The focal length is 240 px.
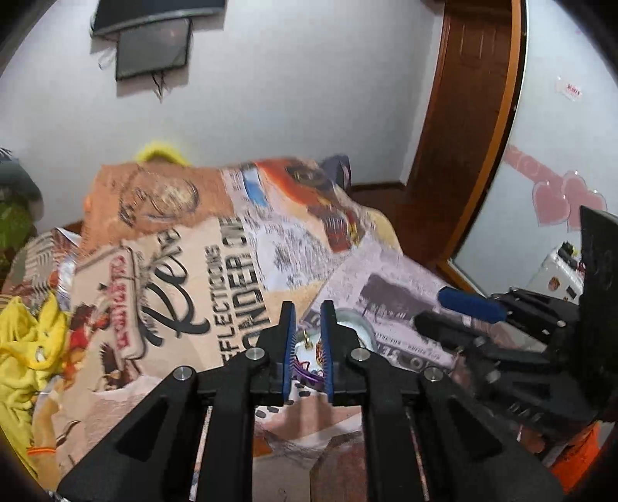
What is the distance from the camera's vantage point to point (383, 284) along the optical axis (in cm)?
35.5

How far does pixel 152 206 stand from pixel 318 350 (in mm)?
474

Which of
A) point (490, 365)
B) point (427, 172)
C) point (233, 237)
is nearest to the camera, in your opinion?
point (490, 365)

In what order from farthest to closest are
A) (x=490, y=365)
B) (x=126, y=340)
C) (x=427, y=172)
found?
(x=427, y=172) → (x=126, y=340) → (x=490, y=365)

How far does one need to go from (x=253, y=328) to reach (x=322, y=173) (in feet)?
2.030

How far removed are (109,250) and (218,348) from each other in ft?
1.149

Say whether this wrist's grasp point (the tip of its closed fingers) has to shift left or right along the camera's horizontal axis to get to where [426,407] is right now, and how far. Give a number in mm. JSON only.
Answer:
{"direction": "right", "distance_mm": 35}

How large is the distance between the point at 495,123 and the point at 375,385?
77.15 inches

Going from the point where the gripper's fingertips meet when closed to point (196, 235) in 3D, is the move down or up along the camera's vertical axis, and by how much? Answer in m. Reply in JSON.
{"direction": "up", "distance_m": 0.058}

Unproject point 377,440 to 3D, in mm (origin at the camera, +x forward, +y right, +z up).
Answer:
(43, 17, -47)

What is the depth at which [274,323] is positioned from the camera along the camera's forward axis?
0.288m

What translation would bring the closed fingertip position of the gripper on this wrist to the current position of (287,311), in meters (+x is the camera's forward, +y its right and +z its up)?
(-0.022, -0.010, 0.005)

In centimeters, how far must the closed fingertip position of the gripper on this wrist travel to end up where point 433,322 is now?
8.1

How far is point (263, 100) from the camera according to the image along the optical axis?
3.872 feet

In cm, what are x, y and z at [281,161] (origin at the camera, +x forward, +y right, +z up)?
(77.8, -9.7, 30.4)

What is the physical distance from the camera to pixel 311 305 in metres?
0.320

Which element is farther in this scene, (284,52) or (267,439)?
(284,52)

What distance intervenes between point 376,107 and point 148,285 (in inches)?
72.84

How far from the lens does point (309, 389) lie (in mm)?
223

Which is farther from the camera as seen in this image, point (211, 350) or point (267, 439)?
point (211, 350)

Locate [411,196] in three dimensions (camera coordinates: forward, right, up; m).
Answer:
(2.120, 0.985, 0.509)

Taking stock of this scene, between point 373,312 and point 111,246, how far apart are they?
52.0 cm

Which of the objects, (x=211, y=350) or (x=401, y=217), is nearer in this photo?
(x=211, y=350)

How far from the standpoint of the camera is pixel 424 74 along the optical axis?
1.482 meters

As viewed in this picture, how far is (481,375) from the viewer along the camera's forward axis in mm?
86

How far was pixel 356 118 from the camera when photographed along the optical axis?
5.034 ft

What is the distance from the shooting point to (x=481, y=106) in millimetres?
1192
